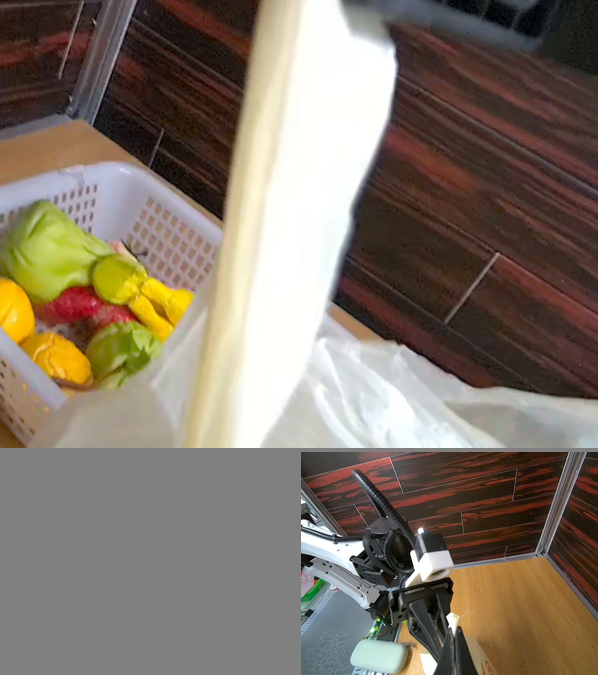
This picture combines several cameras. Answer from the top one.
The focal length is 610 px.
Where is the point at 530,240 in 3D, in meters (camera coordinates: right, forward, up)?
(0.250, 0.758, -0.015)

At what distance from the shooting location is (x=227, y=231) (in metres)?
0.07

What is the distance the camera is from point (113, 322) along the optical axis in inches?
18.65

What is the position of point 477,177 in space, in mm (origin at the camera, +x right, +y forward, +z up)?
(195, 754, 52)

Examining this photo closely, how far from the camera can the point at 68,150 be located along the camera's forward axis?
29.64 inches

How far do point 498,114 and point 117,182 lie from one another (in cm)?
42.5

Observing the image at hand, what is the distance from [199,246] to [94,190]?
0.364 ft

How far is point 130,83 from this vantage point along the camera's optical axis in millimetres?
860

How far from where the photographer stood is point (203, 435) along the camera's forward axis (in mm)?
80

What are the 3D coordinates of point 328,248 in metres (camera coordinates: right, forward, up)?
(0.003, 0.085, -0.003)

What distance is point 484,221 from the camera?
76.7 cm

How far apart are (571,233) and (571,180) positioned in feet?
0.18

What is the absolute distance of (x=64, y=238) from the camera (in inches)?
17.77

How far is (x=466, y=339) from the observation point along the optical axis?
815 mm

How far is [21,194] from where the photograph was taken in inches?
18.42
